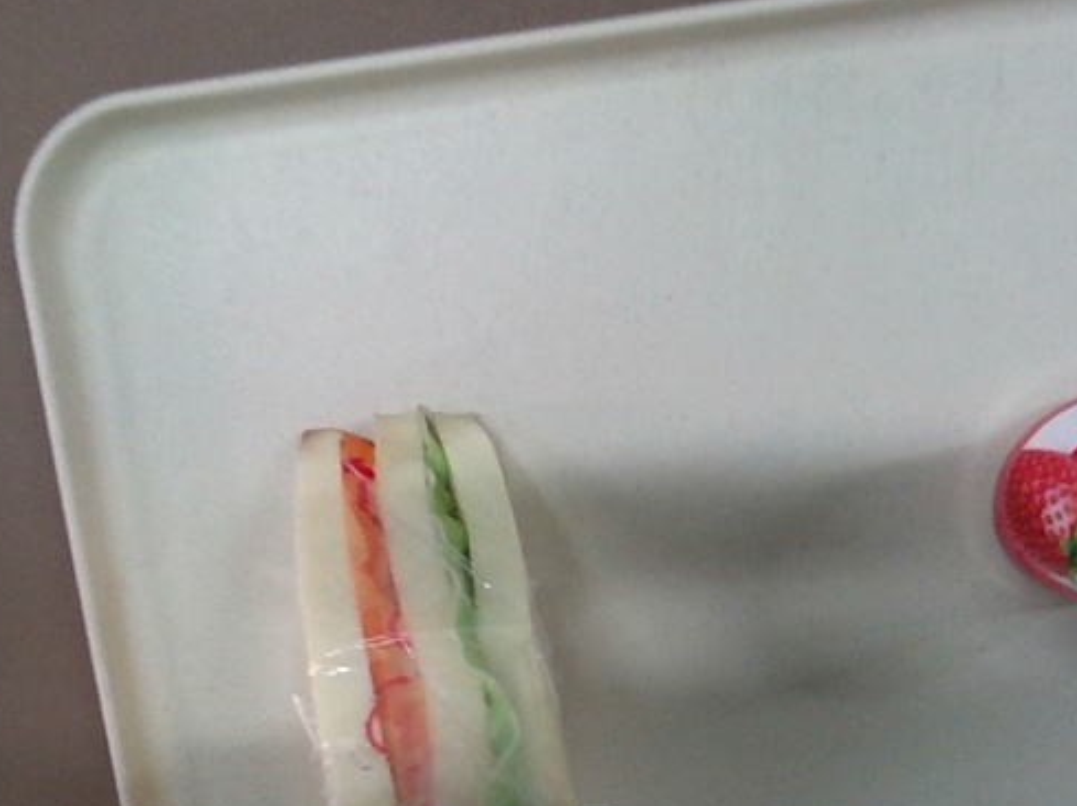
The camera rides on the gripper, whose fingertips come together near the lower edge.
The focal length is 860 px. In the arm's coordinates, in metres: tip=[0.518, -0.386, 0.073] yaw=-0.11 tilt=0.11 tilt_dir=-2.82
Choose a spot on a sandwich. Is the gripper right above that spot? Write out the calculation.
Sandwich: pixel (426, 716)
Spot straight below the gripper: (368, 803)
Gap right in the picture ≈ 0.012 m
Gap up in the picture ≈ 0.020 m
Picture right, in the arm's axes = (cos(yaw), sin(yaw)) = (cos(-0.11), sin(-0.11)) = (0.994, -0.110)
Picture up, in the arm's axes = (-sin(yaw), cos(yaw)) = (0.110, 0.994)
Move = gap right × picture right + gap up × picture up = 0.012 × (0.994, -0.110) + 0.020 × (0.110, 0.994) = (0.014, 0.019) m
Target = tip + move = (0.518, -0.386) + (0.014, 0.019) = (0.532, -0.367) m
Length of the move = √(0.014² + 0.019²) = 0.024 m
Lined up (within 0.02 m)? 0.024 ≥ 0.02, so no
